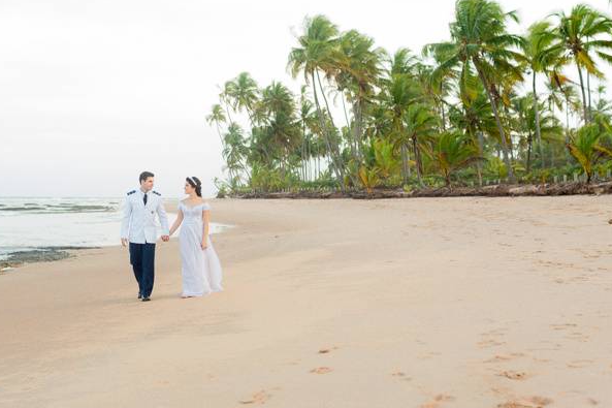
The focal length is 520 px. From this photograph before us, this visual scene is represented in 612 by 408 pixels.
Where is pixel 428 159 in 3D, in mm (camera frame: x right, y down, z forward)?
(9423, -3391, 40659)

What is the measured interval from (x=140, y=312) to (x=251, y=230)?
13452 mm

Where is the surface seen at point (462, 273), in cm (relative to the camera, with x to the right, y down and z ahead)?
(181, 81, 608)

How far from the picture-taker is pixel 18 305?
694cm

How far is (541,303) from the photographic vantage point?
4.35 m

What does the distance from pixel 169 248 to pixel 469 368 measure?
11713 millimetres

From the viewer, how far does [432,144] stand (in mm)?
37339

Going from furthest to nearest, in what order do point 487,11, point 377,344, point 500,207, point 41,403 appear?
point 487,11
point 500,207
point 377,344
point 41,403

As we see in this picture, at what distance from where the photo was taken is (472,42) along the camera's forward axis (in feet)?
95.0

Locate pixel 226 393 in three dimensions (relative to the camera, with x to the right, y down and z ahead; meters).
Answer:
(-0.45, 1.06, 2.86)

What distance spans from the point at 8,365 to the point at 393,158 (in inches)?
1416

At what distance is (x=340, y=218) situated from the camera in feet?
69.4

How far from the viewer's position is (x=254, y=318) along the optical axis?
4.82m

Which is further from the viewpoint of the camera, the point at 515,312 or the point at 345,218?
the point at 345,218

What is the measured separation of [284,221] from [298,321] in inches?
725

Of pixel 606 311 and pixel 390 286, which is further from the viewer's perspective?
pixel 390 286

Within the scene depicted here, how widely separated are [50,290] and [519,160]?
4919cm

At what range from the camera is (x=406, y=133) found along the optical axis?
34238 millimetres

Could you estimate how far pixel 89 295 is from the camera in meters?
7.39

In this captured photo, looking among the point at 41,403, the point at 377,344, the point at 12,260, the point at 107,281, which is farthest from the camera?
the point at 12,260

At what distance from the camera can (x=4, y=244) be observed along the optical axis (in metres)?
16.9

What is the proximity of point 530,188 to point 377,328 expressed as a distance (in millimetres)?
22577

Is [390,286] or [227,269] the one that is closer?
[390,286]
